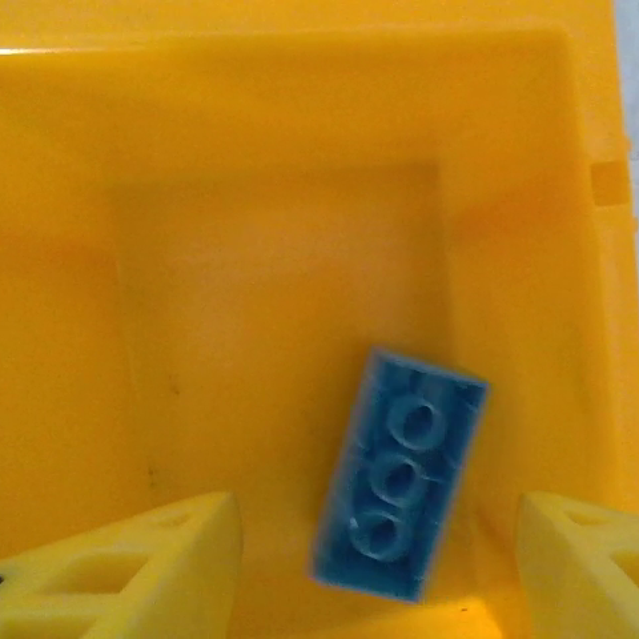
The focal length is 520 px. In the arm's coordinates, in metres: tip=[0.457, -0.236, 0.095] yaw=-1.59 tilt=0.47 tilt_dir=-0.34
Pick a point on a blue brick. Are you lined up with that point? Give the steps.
Blue brick: pixel (402, 471)
Where the gripper would land: (354, 463)
Error right in the picture ≈ 0.012 m
Error up in the picture ≈ -0.002 m
Picture right, in the arm's axes = (cos(yaw), sin(yaw)) = (cos(-1.59), sin(-1.59)) = (-0.019, -1.000)
Picture up, in the arm's axes = (-sin(yaw), cos(yaw)) = (1.000, -0.019)
Move = error right * picture right + error up * picture up = 0.012 * (-0.019, -1.000) + (-0.002) * (1.000, -0.019) = (-0.002, -0.012) m
Goal = tip + move = (0.457, -0.236) + (-0.002, -0.012) = (0.455, -0.248) m
Distance to move = sqrt((-0.002)^2 + (-0.012)^2) = 0.012 m
Lined up (within 0.02 m)? 0.012 < 0.02, so yes
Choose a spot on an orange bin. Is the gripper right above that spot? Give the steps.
Orange bin: pixel (529, 266)
Where the gripper would land: (354, 463)
Error right in the picture ≈ 0.034 m
Error up in the picture ≈ 0.047 m
Picture right, in the arm's axes = (cos(yaw), sin(yaw)) = (cos(-1.59), sin(-1.59)) = (-0.019, -1.000)
Picture up, in the arm's axes = (-sin(yaw), cos(yaw)) = (1.000, -0.019)
Move = error right * picture right + error up * picture up = 0.034 * (-0.019, -1.000) + 0.047 * (1.000, -0.019) = (0.046, -0.035) m
Goal = tip + move = (0.457, -0.236) + (0.046, -0.035) = (0.503, -0.271) m
Distance to move = sqrt(0.046^2 + (-0.035)^2) = 0.058 m
Lined up (within 0.02 m)? 0.058 >= 0.02, so no
